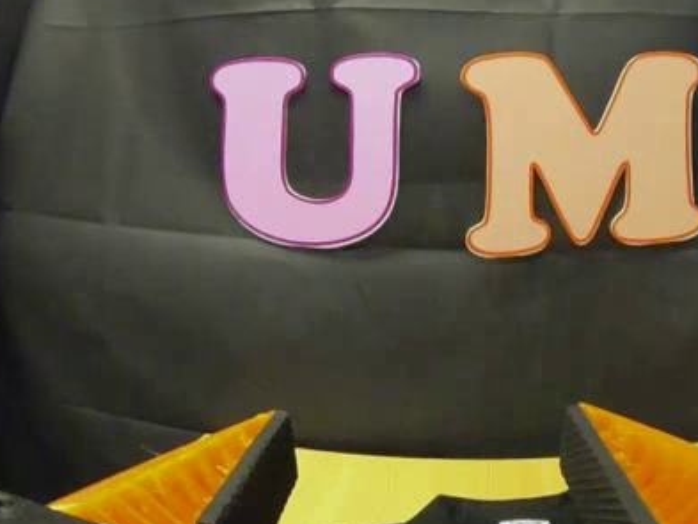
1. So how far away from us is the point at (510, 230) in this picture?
71.2 centimeters
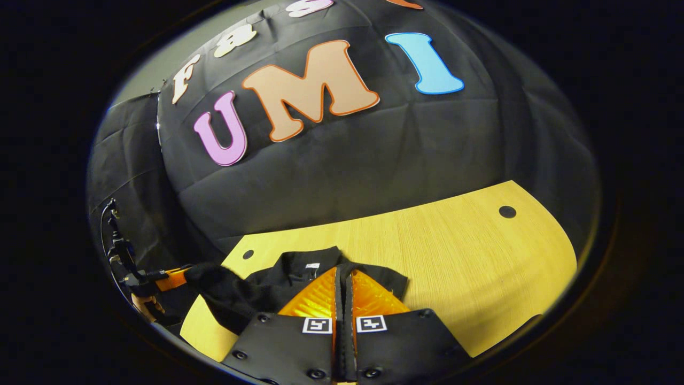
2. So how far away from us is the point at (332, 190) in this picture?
58.0 centimeters
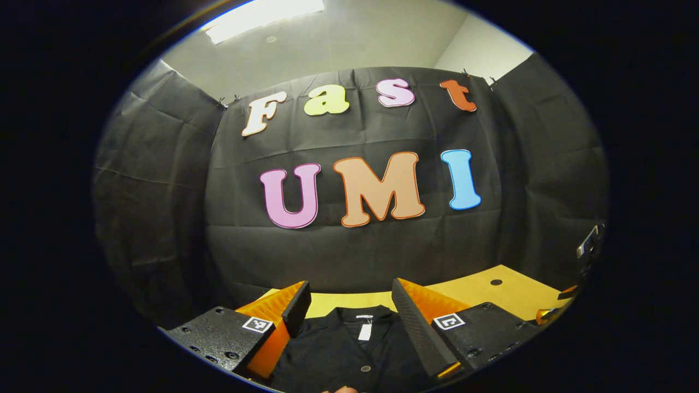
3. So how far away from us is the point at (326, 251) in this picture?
67.4 centimeters
